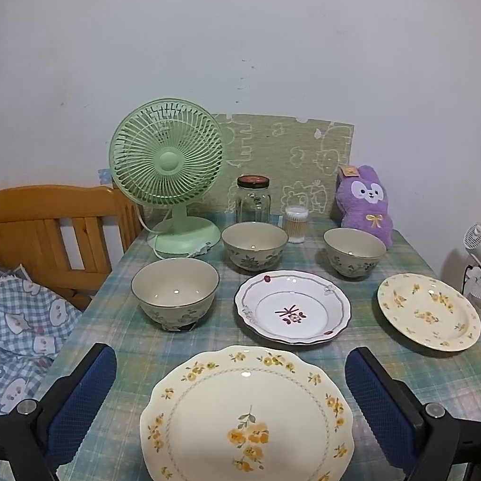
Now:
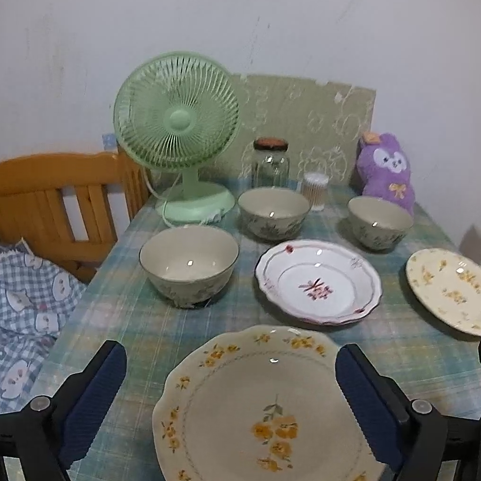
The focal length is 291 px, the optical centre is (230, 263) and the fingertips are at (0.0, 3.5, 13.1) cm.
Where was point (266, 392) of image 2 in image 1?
[241, 403]
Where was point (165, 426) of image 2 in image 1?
[151, 429]
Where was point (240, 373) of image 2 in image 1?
[217, 386]
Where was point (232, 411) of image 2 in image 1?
[211, 419]
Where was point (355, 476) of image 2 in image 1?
[320, 475]
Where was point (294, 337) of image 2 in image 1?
[266, 356]
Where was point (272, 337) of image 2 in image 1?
[247, 356]
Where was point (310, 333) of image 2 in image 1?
[281, 352]
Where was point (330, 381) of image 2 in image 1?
[299, 394]
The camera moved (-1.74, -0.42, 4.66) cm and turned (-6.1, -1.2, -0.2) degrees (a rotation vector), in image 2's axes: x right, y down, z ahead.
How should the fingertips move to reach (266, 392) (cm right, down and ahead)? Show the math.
Same point in image 1: (241, 403)
Lens distortion: too large to triangulate
Depth by eye ≈ 27.5 cm
Right of the camera ≈ 3.7 cm
Down from the camera ≈ 13.2 cm
From the fingertips = (right, down, depth) - fingertips = (3.7, 13.2, 27.5) - (0.0, 3.5, 13.1) = (3.7, 9.7, 14.4) cm
If I closed now, would that point be between the fingertips? no
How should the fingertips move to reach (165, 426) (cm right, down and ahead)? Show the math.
Same point in image 1: (151, 429)
Lens distortion: too large to triangulate
Depth by eye ≈ 21.9 cm
Right of the camera ≈ -5.6 cm
Down from the camera ≈ 14.0 cm
From the fingertips = (right, down, depth) - fingertips = (-5.6, 14.0, 21.9) - (0.0, 3.5, 13.1) = (-5.6, 10.5, 8.8) cm
If I closed now, would that point be between the fingertips? no
